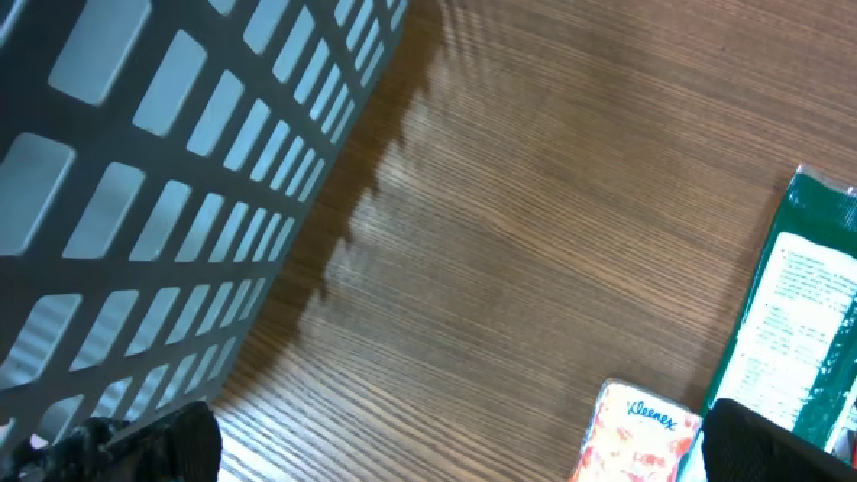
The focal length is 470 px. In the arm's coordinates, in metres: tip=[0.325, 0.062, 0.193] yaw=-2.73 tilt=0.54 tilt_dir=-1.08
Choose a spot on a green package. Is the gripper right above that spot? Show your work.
Green package: at (831, 323)
Where the gripper would land: (477, 340)
Gap right in the image ≈ 0.211 m
Gap up in the image ≈ 0.014 m
Image right, in the arm's axes = (cos(yaw), sin(yaw)) = (cos(-2.73), sin(-2.73)) = (-0.916, -0.400)
Image up, in the arm's axes = (-sin(yaw), cos(yaw)) = (0.400, -0.916)
Move = gap right * image right + gap up * image up = 0.211 * (-0.916, -0.400) + 0.014 * (0.400, -0.916) = (-0.188, -0.097) m
Target = tip + move = (0.325, 0.062) + (-0.188, -0.097) = (0.137, -0.035) m
Length of the move = sqrt((-0.188)^2 + (-0.097)^2) = 0.212 m
Lined up (within 0.02 m)? 0.212 >= 0.02, so no
